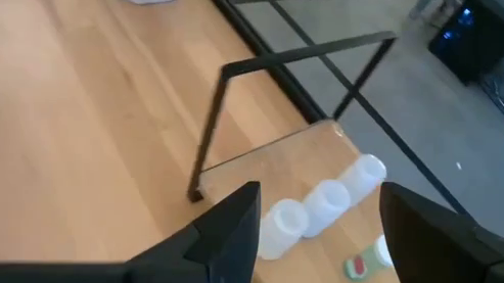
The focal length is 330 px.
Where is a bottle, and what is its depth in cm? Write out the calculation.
Position in the image: (325, 201)
Endpoints: (307, 195), (333, 221)
Size in pixels = sqrt((333 - 307)**2 + (221 - 195)**2) = 37 px
Real size ~ 3.1 cm
Distance = focal length * real size / size in pixels = 330 * 3.1 / 37 = 27.6 cm
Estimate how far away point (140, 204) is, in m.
0.325
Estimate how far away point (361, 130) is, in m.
1.829
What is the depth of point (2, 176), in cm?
29.5
